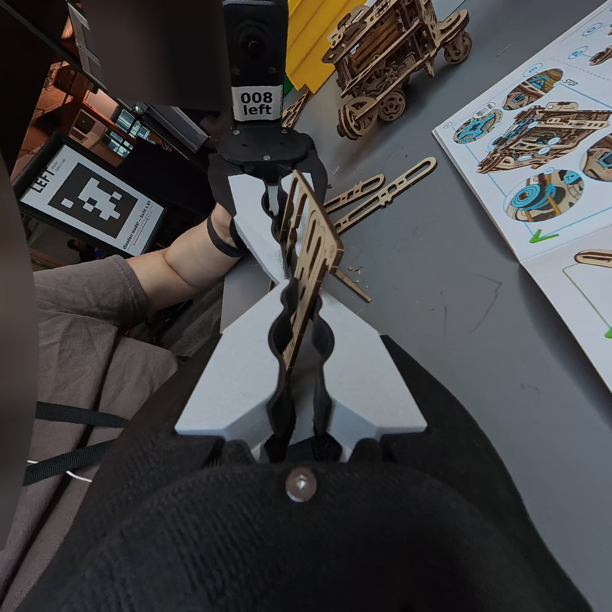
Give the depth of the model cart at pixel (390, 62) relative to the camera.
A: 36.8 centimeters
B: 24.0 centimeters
B

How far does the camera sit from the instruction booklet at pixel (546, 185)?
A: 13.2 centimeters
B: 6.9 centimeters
A

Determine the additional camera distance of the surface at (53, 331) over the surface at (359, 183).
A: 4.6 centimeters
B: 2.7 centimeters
A

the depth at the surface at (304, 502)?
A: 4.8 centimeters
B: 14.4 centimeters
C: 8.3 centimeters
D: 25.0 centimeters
A

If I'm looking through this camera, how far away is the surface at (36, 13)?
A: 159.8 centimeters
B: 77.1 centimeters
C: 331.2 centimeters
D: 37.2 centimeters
C

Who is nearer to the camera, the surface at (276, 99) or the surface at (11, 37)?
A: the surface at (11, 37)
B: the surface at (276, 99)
B

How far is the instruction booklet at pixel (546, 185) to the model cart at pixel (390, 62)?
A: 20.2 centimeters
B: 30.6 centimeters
A

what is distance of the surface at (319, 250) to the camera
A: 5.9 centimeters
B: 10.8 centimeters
B

